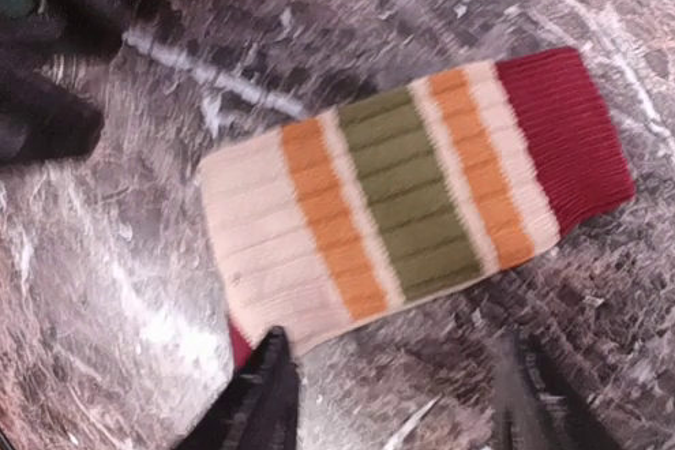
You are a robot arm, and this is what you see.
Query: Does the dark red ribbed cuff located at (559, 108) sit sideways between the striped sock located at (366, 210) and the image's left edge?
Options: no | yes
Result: no
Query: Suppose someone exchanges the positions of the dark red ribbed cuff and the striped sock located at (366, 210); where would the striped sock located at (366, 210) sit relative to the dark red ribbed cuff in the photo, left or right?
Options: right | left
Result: right
